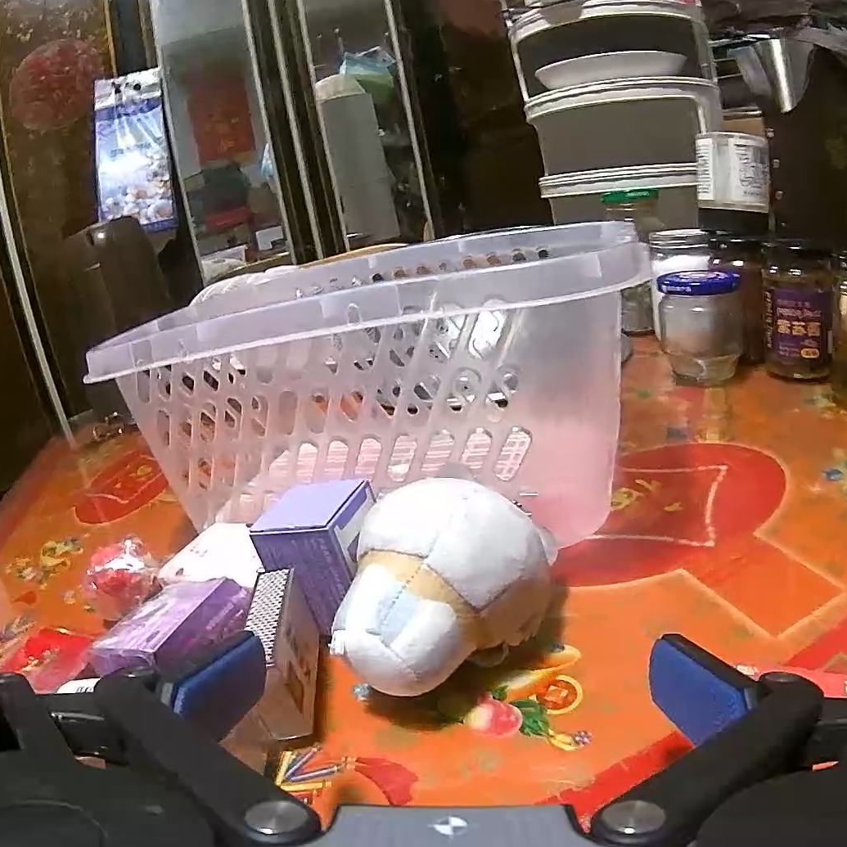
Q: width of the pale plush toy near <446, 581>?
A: 6.6 cm
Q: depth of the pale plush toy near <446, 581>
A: 19.0 cm
